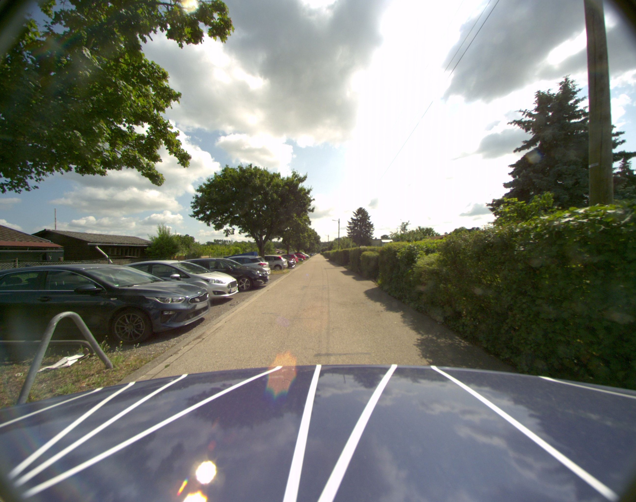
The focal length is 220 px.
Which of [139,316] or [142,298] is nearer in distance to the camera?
[139,316]

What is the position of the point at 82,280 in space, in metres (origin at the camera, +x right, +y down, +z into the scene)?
(-4.41, 0.51, 4.16)

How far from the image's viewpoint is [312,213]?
1599 centimetres

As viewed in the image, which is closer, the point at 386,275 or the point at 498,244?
the point at 498,244

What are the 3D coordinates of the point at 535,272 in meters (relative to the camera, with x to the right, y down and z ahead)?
(2.38, 0.21, 2.46)

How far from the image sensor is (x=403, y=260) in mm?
6626

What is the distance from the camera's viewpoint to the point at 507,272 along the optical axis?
2.91 metres

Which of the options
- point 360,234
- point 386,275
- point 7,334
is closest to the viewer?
point 7,334

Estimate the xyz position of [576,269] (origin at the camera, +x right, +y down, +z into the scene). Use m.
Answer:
(2.53, 0.15, 2.19)

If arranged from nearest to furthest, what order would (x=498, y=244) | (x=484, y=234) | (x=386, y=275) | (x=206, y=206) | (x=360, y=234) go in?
(x=498, y=244), (x=484, y=234), (x=386, y=275), (x=206, y=206), (x=360, y=234)

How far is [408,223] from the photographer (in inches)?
1208

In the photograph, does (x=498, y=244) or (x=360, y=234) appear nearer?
(x=498, y=244)

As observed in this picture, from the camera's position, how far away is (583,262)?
2.04 metres

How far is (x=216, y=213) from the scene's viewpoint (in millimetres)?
14854

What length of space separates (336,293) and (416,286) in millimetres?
3810

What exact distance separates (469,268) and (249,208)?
46.5 ft

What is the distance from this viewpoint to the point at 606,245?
74.4 inches

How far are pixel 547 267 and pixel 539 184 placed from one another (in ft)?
56.7

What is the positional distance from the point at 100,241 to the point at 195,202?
222 inches

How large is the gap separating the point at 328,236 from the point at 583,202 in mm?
63460

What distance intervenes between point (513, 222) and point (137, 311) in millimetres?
6885

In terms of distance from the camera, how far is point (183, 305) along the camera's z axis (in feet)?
14.5

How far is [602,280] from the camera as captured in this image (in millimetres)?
1849
